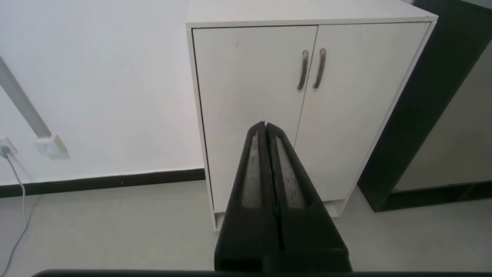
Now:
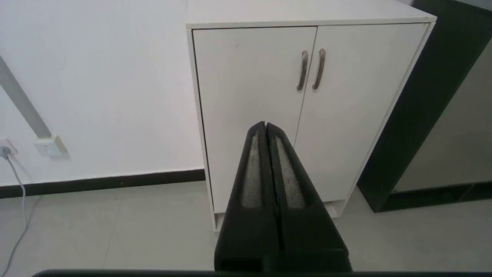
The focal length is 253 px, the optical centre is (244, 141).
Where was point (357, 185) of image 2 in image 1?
[357, 184]
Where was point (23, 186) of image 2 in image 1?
[23, 185]
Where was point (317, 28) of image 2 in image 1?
[317, 27]
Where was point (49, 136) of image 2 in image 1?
[49, 135]
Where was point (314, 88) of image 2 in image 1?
[315, 88]
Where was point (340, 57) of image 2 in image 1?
[340, 57]
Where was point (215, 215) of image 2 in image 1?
[215, 214]
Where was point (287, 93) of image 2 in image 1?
[288, 93]
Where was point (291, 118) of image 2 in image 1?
[292, 117]
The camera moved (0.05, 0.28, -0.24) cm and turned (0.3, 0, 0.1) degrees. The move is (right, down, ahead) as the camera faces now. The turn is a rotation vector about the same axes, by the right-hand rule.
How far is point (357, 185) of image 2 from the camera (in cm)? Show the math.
Match in image 1: (357, 184)
Lens distortion: small
Corrected for the turn = (357, 184) rotated by (-0.3, 0, -0.1) degrees = (357, 185)
Shift in x = 357 − 357 = 0 px, too small to triangulate
Depth by eye ≈ 128.0 cm
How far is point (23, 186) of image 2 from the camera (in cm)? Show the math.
Match in image 1: (23, 185)
Lens distortion: small
Corrected for the turn = (23, 185) rotated by (-0.3, 0, -0.1) degrees = (23, 187)
Shift in y = 187 − 186 = 1 px, too small to triangulate
Depth by eye ≈ 111.7 cm
